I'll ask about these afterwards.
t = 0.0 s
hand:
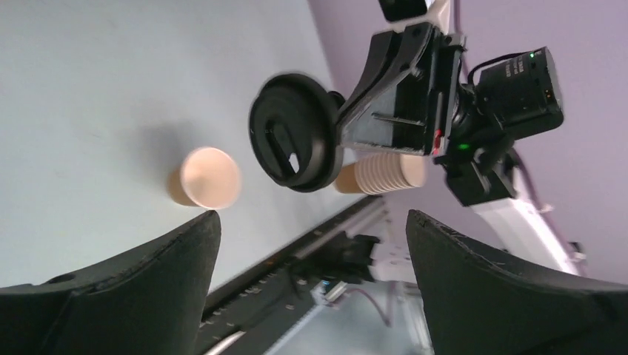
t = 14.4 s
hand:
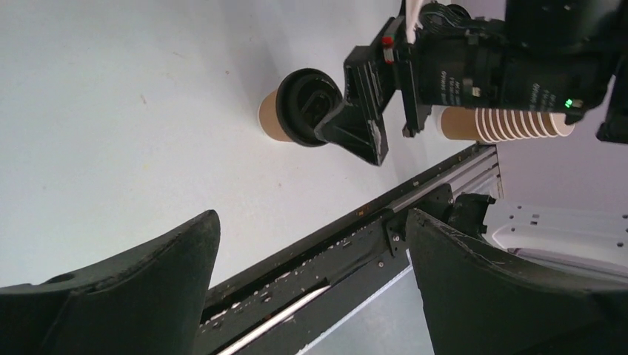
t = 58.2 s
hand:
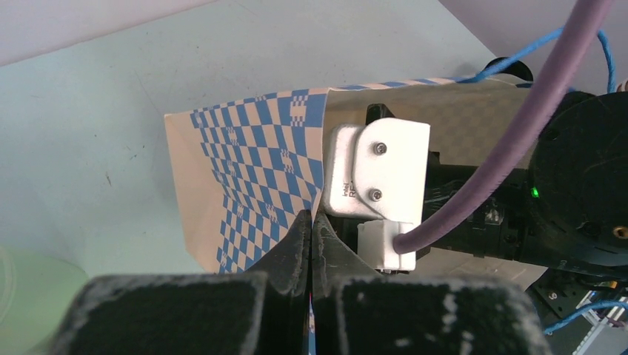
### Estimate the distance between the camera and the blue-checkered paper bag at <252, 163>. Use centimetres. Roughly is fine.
18 cm.

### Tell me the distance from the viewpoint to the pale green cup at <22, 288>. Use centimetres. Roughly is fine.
28 cm.

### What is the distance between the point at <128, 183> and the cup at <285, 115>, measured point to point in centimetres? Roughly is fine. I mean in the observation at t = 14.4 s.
19 cm.

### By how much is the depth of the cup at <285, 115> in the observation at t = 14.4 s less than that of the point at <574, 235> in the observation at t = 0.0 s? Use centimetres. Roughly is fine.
35 cm.

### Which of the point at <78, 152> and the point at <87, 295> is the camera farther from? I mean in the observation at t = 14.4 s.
The point at <78, 152>.

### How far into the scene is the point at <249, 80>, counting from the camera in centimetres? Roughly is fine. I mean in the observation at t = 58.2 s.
57 cm.

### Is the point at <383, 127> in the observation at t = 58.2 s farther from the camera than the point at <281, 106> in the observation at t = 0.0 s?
Nope.

